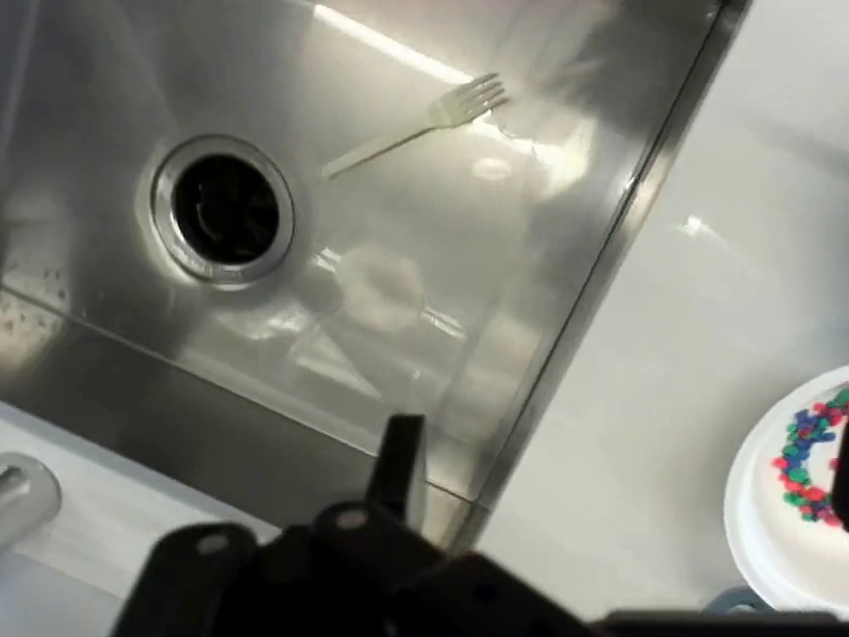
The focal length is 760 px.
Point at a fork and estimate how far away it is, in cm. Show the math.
Location: (479, 95)
Edges: (325, 178), (502, 83)
Size in pixels = sqrt((502 - 325)**2 + (178 - 83)**2) = 201 px
True size ~ 15.0 cm
Depth = focal length * true size / size in pixels = 760 * 15.0 / 201 = 56.7 cm
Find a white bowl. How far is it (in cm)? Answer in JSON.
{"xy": [807, 568], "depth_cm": 42.6}
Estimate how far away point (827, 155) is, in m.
0.377
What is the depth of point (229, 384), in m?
0.649
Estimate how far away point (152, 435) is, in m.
0.586
